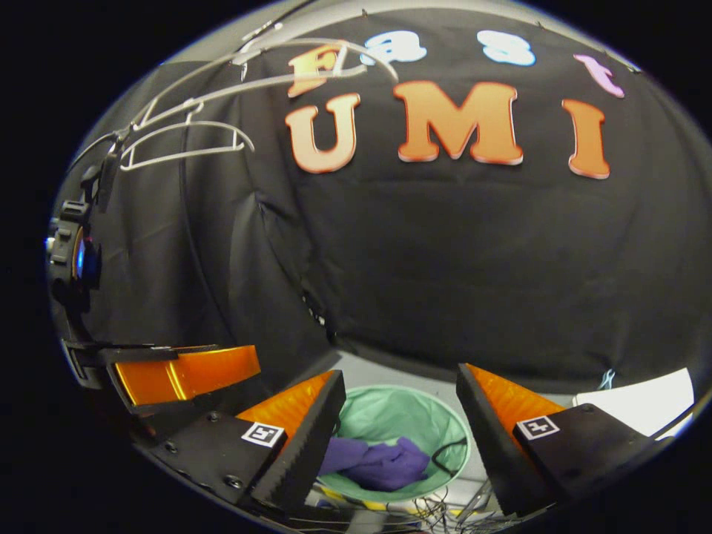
Question: For this photo, is the spot at pixel 345,174 or the black cloth wall @ 510,274 closer to the camera?
Answer: the black cloth wall @ 510,274

Question: Please identify which of the spot at pixel 439,338 and the spot at pixel 561,165 is nearest the camera.
Answer: the spot at pixel 561,165

Question: Estimate the distance from the camera to the spot at pixel 383,173.
Answer: 71.0 centimetres

Question: If I'm looking through this camera, how far away is the spot at pixel 465,208?
Answer: 64.1 centimetres

Question: What depth does the camera see the spot at pixel 493,230 at?
Answer: 62.7 centimetres

Question: How far into the scene is the spot at pixel 260,152, counting from the camera?
Answer: 88.5 centimetres

